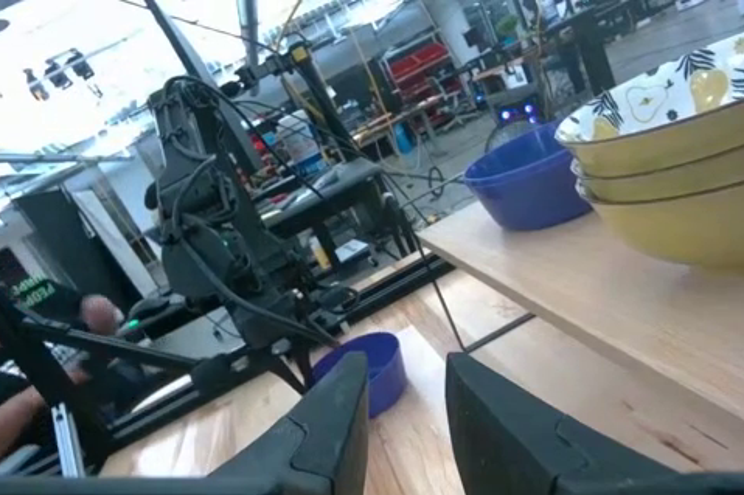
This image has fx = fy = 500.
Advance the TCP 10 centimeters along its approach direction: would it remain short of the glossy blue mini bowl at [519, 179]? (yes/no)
yes

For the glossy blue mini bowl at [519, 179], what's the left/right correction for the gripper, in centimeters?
right: 10 centimeters

